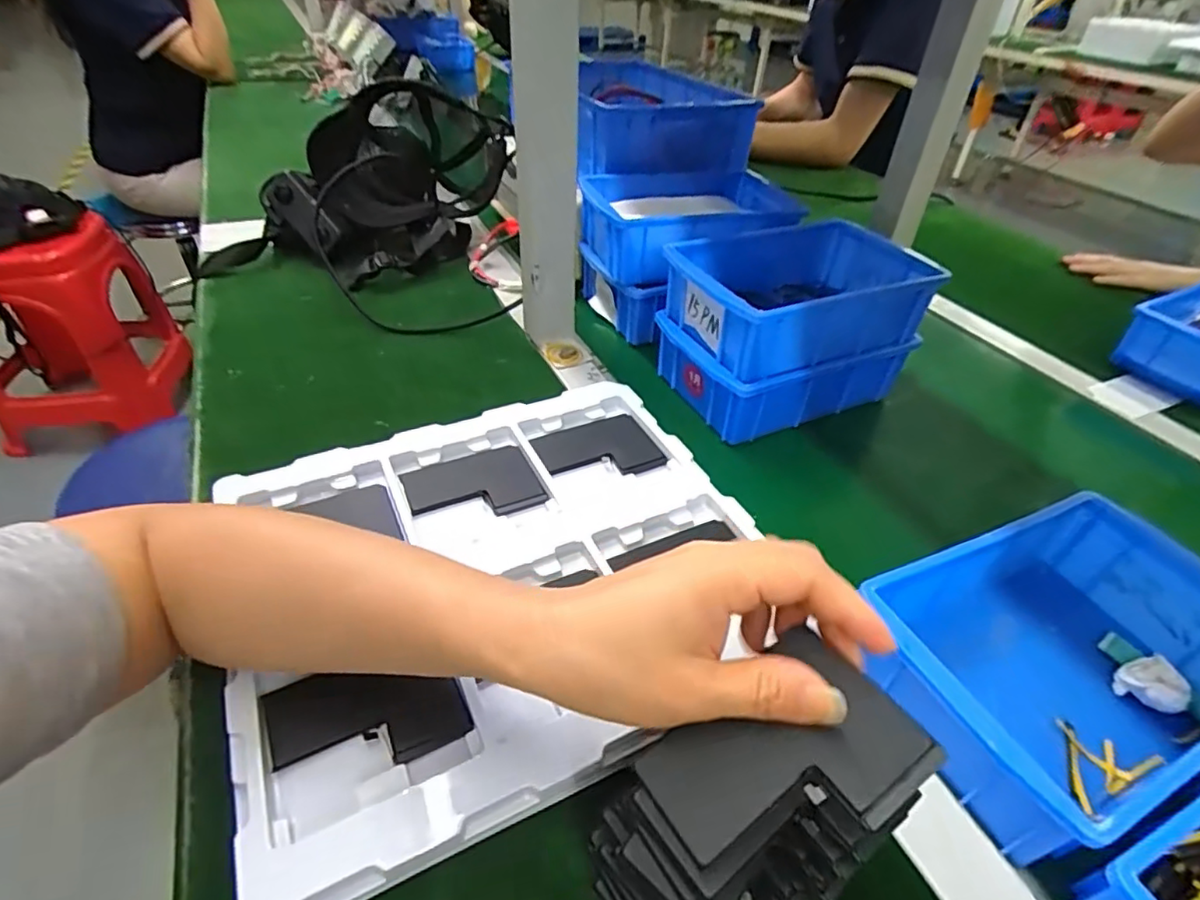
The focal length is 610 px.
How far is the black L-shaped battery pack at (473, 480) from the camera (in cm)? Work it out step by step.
Edge pixels: (408, 504), (534, 471)
Actual span: about 9.4 cm
Span in pixels = sqrt((534 - 408)^2 + (504 - 471)^2) = 130 px
Distance from the camera = focal length * actual span / span in pixels = 610 * 9.4 / 130 = 44.1 cm
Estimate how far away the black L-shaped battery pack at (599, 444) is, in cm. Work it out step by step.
Edge pixels: (542, 462), (653, 439)
Actual span: about 8.9 cm
Span in pixels = sqrt((653 - 542)^2 + (462 - 439)^2) = 113 px
Distance from the camera = focal length * actual span / span in pixels = 610 * 8.9 / 113 = 48.0 cm
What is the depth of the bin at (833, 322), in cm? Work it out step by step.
Edge pixels: (669, 317), (950, 275)
Actual span: about 24.6 cm
Span in pixels = sqrt((950 - 669)^2 + (317 - 275)^2) = 284 px
Distance from the camera = focal length * actual span / span in pixels = 610 * 24.6 / 284 = 52.8 cm
